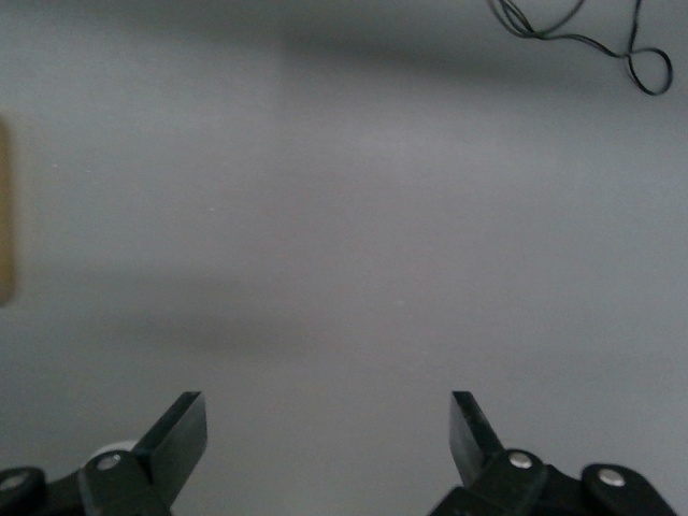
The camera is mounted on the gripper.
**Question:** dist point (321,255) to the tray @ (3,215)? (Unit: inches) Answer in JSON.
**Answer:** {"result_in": 16.7}

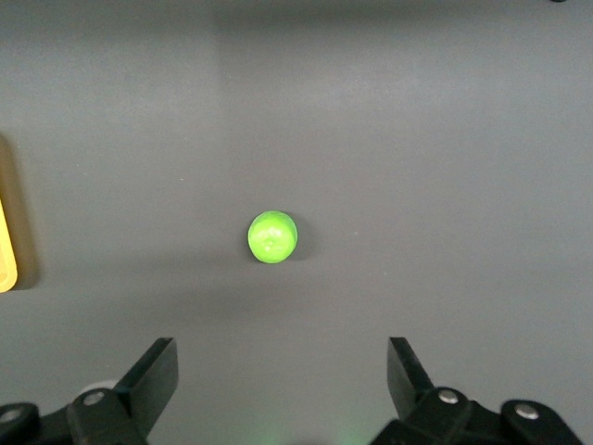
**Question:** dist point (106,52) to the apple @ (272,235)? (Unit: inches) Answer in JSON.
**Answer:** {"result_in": 14.4}

